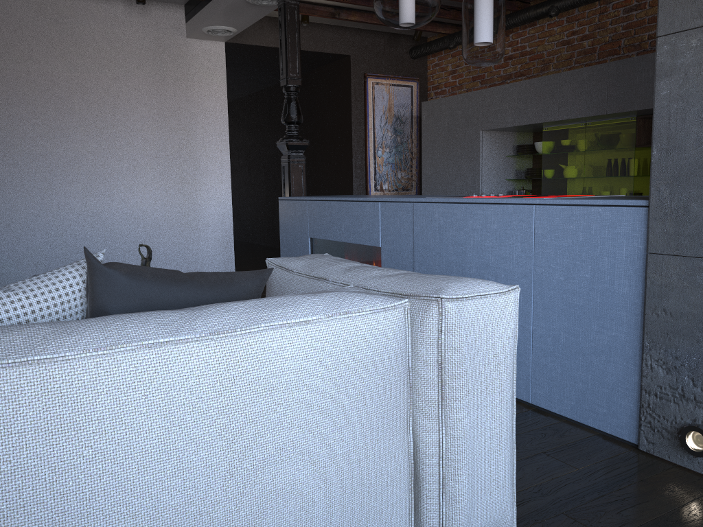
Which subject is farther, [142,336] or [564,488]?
[564,488]

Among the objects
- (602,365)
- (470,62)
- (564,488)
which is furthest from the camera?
(470,62)

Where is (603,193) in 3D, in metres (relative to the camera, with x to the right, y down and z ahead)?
(2.13, -0.62, 5.14)

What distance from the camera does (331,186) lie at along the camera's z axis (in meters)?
7.70

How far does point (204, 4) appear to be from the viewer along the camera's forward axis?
217 inches

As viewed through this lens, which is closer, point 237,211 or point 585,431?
point 585,431

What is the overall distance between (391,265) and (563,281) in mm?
1150

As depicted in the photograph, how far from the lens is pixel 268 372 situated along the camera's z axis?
119 centimetres

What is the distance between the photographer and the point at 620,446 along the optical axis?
209cm

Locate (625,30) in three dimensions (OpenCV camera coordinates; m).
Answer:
(2.36, -2.04, 5.25)

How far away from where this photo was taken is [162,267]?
6204 millimetres

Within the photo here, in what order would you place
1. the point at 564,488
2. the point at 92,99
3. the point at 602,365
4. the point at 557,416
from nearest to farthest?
1. the point at 564,488
2. the point at 602,365
3. the point at 557,416
4. the point at 92,99

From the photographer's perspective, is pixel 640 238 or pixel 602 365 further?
pixel 602 365

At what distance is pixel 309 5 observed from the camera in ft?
19.7

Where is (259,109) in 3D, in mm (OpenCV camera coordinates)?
(-1442, -2469, 9509)

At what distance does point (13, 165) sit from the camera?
5.44 meters

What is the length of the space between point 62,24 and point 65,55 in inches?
10.7

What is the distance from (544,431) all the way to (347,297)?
4.07 ft

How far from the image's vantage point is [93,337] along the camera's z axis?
1085 millimetres

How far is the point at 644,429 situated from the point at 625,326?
1.14 feet

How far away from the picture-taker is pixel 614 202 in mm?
2067

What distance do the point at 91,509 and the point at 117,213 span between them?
533 cm

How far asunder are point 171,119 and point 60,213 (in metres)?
1.41
